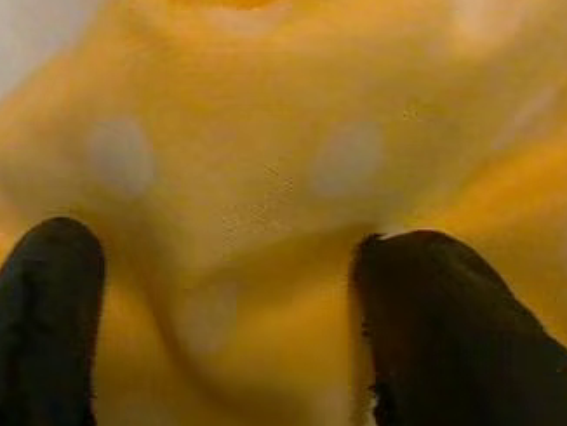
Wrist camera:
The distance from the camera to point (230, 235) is 9 cm.
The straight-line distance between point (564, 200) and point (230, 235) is 4 cm.
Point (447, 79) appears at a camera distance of 9 cm.
